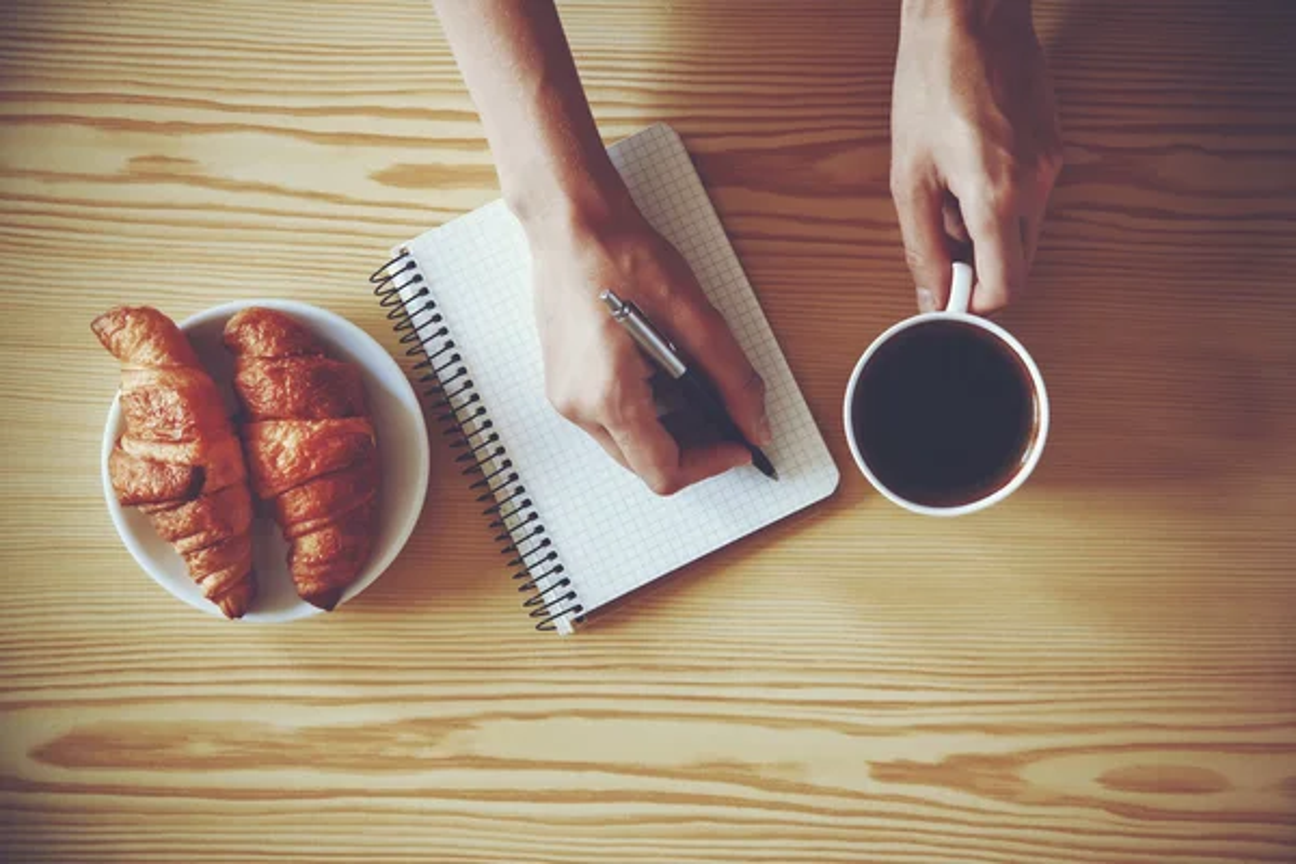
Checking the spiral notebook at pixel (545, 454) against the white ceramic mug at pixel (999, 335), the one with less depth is the white ceramic mug.
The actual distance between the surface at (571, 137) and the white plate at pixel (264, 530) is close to 26 cm.
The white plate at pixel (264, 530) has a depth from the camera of 64 cm.
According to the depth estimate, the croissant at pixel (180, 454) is 60 cm from the camera.
